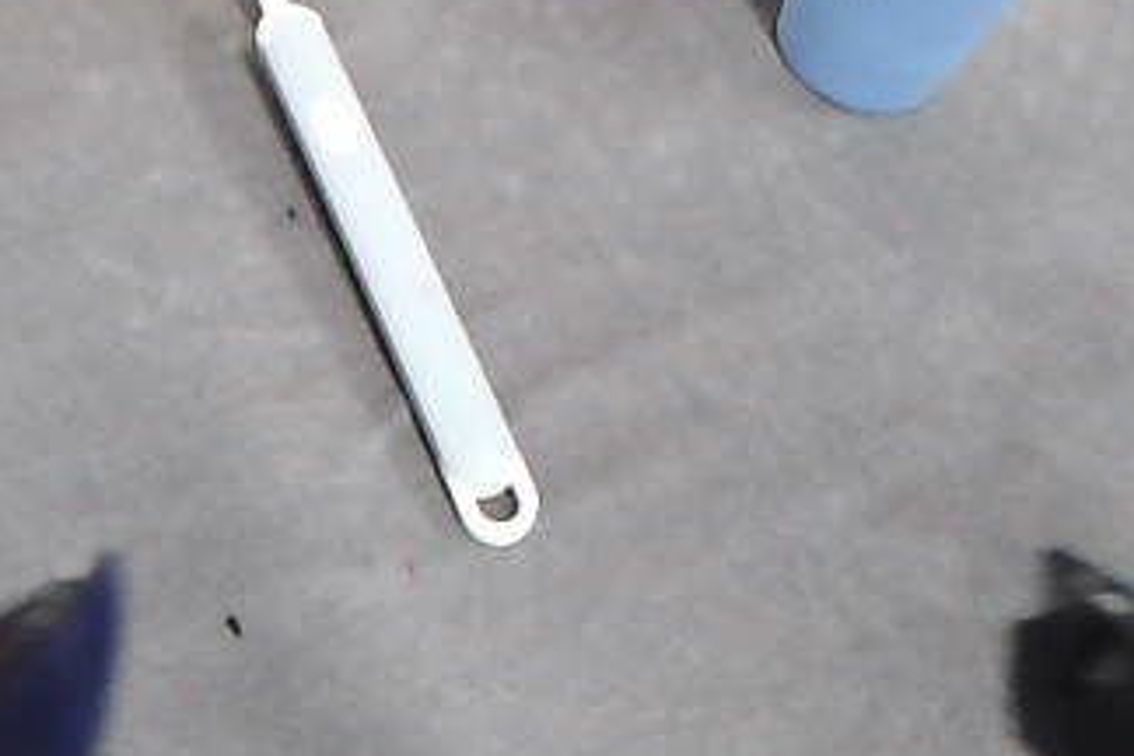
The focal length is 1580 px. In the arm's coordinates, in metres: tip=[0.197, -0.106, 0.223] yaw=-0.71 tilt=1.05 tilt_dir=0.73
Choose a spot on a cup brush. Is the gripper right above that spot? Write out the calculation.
Cup brush: at (309, 78)
Spot straight below the gripper: below the picture
Gap right in the picture ≈ -0.029 m
Gap up in the picture ≈ 0.250 m
Picture right, in the arm's axes = (cos(yaw), sin(yaw)) = (cos(-0.71), sin(-0.71)) = (0.758, -0.652)
Picture up, in the arm's axes = (-sin(yaw), cos(yaw)) = (0.652, 0.758)
Move = gap right × picture right + gap up × picture up = -0.029 × (0.758, -0.652) + 0.250 × (0.652, 0.758) = (0.141, 0.208) m
New position = tip + move = (0.197, -0.106) + (0.141, 0.208) = (0.338, 0.102) m
Length of the move = √(0.141² + 0.208²) = 0.251 m
Lined up (within 0.02 m)? 0.251 ≥ 0.02, so no
